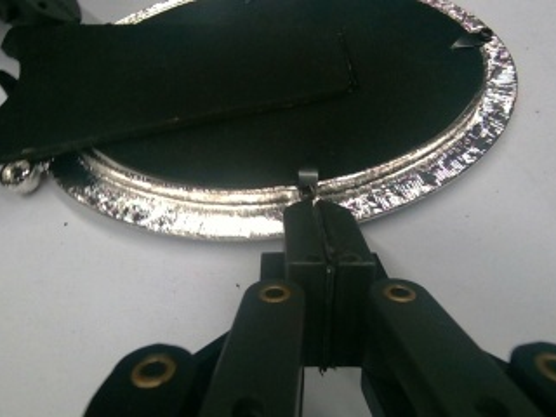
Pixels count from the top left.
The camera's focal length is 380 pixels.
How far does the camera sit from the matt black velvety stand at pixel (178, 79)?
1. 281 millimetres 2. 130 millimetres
2.
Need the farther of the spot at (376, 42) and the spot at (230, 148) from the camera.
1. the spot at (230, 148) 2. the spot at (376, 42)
2.
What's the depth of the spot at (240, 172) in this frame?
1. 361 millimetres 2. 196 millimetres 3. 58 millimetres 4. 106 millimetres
4.
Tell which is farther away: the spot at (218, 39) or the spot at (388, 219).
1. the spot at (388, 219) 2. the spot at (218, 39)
2.
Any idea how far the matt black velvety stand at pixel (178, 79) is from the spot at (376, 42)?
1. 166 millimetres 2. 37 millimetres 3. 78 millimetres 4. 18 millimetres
3.
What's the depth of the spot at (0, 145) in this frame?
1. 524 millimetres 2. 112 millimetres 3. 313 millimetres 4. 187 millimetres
2.
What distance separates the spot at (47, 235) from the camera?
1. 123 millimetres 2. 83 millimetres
1.
